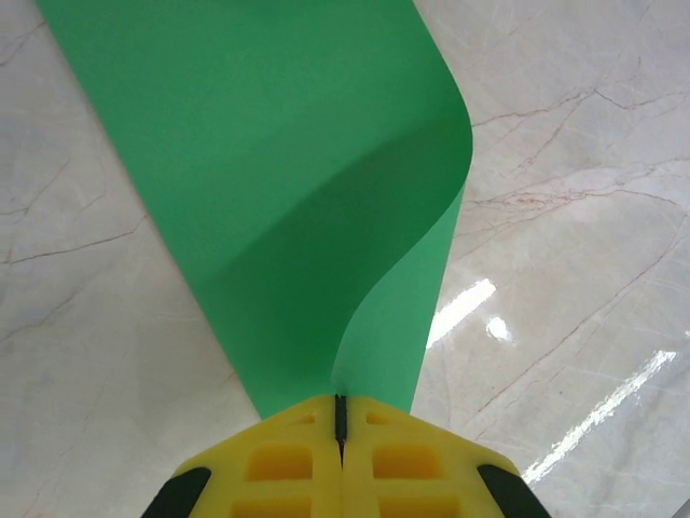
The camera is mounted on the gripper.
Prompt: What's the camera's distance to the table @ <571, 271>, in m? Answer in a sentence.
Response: I'd estimate 0.153 m.

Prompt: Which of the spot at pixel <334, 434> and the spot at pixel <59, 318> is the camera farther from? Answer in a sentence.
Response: I think the spot at pixel <59, 318>.

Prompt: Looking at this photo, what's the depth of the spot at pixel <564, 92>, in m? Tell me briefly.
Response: Estimated at 0.149 m.

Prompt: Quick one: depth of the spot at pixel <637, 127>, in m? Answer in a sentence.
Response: The camera is 0.158 m from the spot at pixel <637, 127>.

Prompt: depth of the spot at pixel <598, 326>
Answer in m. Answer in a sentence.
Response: The spot at pixel <598, 326> sits about 0.157 m away.

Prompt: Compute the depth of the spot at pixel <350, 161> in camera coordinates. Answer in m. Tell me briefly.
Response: Depth: 0.129 m.

